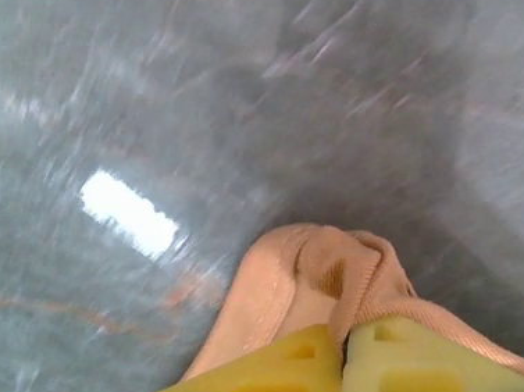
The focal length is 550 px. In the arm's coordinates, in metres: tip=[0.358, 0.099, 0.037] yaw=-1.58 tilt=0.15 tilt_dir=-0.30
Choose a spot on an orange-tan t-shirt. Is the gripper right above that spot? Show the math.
Orange-tan t-shirt: pixel (323, 274)
Spot straight below the gripper: (340, 290)
Error right in the picture ~ -0.004 m
Error up in the picture ~ 0.003 m
Picture right, in the arm's axes = (cos(yaw), sin(yaw)) = (cos(-1.58), sin(-1.58)) = (-0.009, -1.000)
Picture up, in the arm's axes = (-sin(yaw), cos(yaw)) = (1.000, -0.009)
Move = error right * picture right + error up * picture up = -0.004 * (-0.009, -1.000) + 0.003 * (1.000, -0.009) = (0.003, 0.004) m
Goal = tip + move = (0.358, 0.099) + (0.003, 0.004) = (0.361, 0.103) m
Distance to move = sqrt(0.003**2 + 0.004**2) = 0.005 m
Lined up (within 0.02 m)? 0.005 < 0.02, so yes
